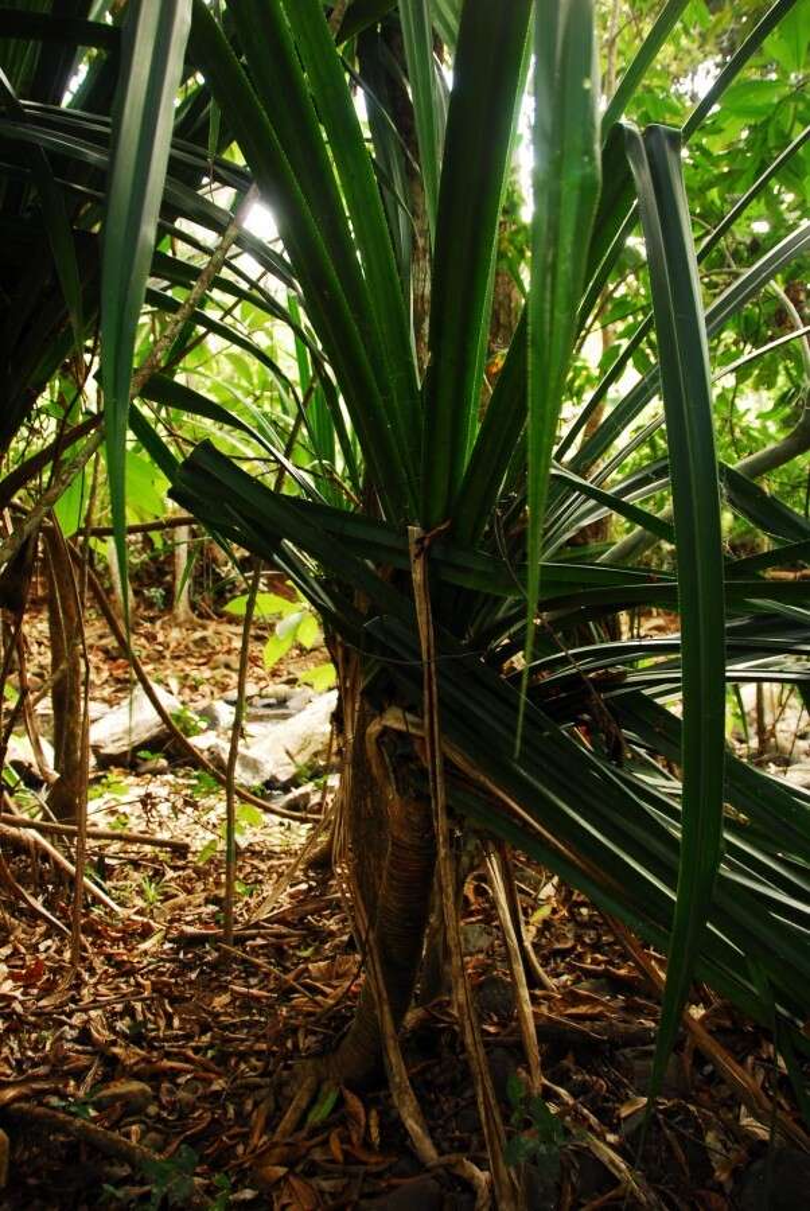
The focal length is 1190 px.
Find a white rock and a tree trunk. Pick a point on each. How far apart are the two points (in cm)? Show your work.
White rock: at (277, 744), depth ≈ 445.5 cm
Tree trunk: at (380, 871), depth ≈ 180.7 cm
Offset across the image ≈ 45.3 cm
Depth offset = 445.5 - 180.7 = 264.8 cm
Total distance = √(offset across the image² + depth offset²) = √(45.3² + 264.8²) = 268.6 cm
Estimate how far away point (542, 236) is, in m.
0.844
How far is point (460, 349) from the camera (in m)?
1.271
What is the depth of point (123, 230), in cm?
102.8
